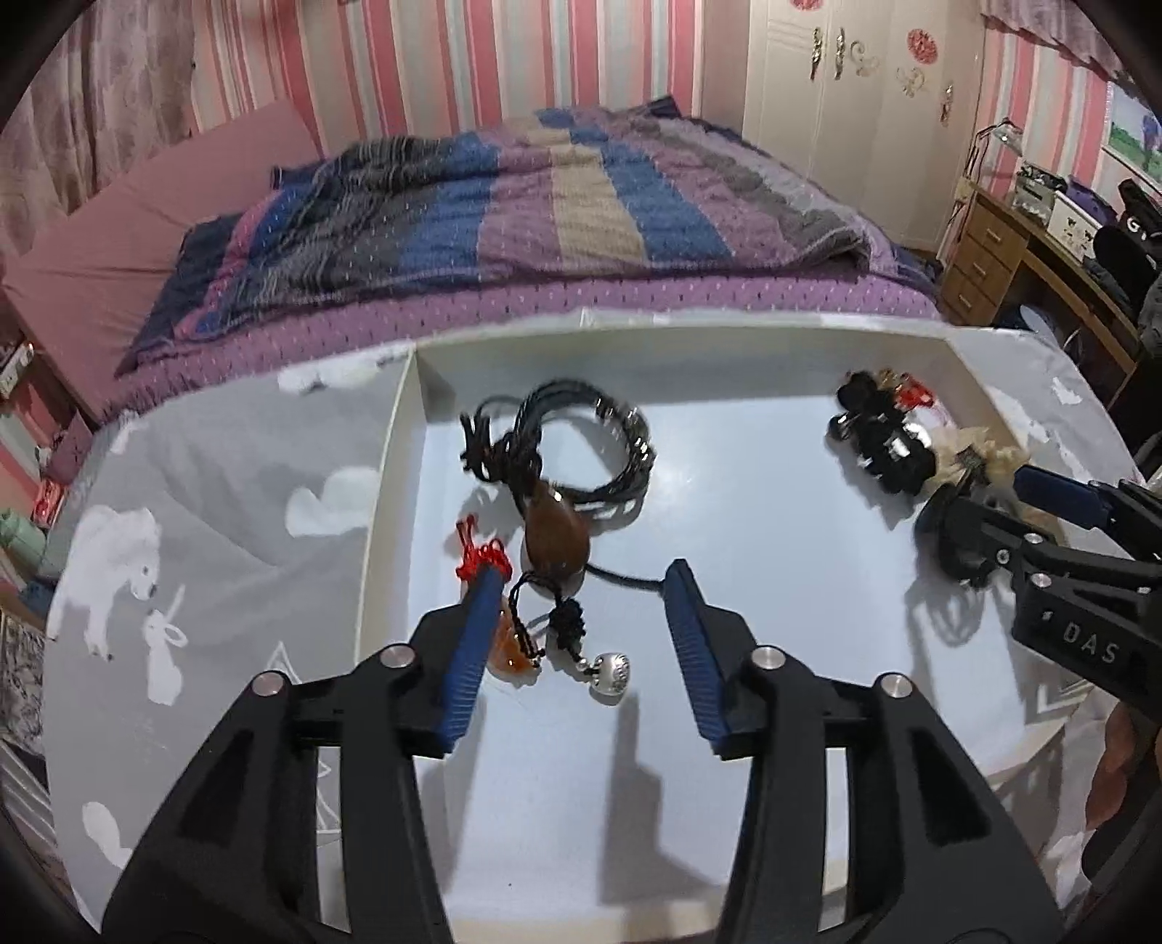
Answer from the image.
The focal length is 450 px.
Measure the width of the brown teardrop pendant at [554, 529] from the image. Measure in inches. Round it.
approximately 1 in
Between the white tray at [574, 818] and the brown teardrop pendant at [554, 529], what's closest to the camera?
the white tray
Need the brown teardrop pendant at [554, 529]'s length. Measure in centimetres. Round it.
approximately 3 cm
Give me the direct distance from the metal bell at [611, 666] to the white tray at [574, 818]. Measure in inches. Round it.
approximately 2 in
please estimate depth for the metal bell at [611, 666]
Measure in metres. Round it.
approximately 0.15 m
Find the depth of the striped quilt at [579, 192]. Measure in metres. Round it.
approximately 0.98 m
